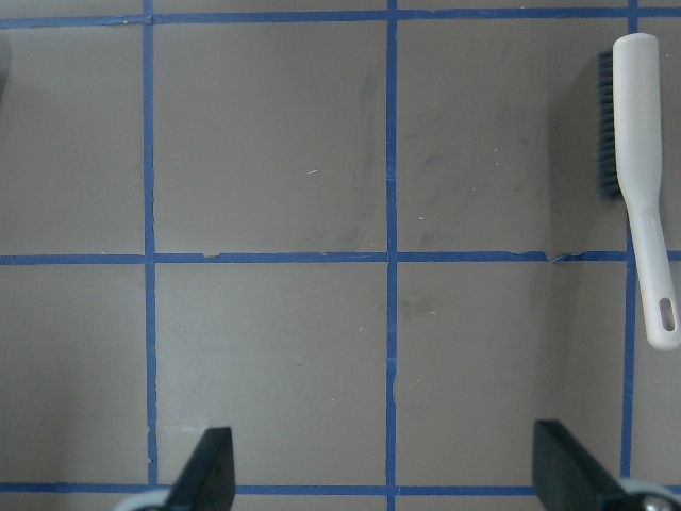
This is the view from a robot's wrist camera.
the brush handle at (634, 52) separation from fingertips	434 mm
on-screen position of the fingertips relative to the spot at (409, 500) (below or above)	above
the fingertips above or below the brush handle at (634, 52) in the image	below
